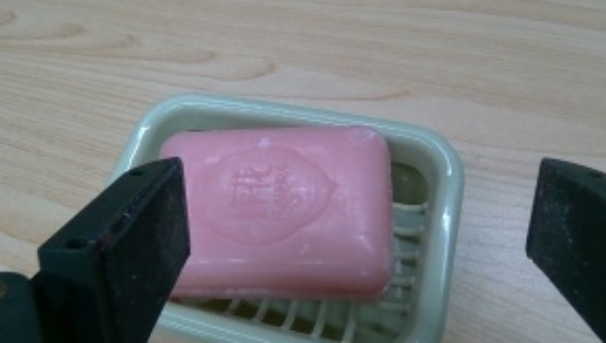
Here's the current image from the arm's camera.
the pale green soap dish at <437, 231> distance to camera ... 14 centimeters
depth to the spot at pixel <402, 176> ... 16 centimeters
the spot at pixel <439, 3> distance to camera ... 22 centimeters
